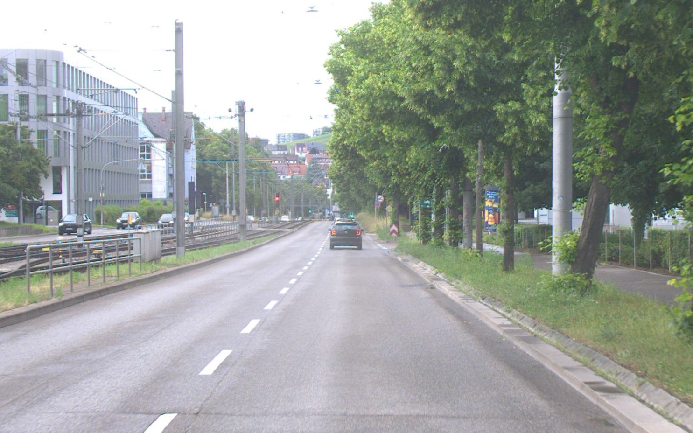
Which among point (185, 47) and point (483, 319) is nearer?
point (483, 319)

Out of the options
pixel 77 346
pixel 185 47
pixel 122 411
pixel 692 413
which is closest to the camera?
pixel 692 413

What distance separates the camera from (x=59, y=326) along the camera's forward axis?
21700 mm

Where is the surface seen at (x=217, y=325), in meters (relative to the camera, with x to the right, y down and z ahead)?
(-1.80, 1.52, 22.33)

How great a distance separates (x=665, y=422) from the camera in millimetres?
11541

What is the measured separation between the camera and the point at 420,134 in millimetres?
63133

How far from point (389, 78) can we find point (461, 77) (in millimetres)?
16821

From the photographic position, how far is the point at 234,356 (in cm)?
1729

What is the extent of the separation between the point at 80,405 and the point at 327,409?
1.99 m

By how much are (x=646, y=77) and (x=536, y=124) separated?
29.2 feet

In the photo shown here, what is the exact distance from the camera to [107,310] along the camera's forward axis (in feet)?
84.0

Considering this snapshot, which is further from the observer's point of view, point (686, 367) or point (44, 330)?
point (44, 330)

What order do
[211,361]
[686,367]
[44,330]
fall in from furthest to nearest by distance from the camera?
1. [44,330]
2. [211,361]
3. [686,367]

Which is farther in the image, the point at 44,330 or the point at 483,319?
the point at 483,319

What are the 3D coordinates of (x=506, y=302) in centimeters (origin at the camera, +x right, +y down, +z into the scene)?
(262, 140, 2620)

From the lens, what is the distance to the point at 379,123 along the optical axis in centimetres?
6504

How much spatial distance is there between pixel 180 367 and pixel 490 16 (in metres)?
12.6

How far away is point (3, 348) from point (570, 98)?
16790 millimetres

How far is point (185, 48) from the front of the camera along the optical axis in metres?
53.5

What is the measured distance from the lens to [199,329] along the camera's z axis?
21382 millimetres

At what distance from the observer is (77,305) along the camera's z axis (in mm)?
26620

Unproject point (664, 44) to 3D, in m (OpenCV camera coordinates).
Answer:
(4.69, -2.52, 23.55)

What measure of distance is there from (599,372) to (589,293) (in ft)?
29.1
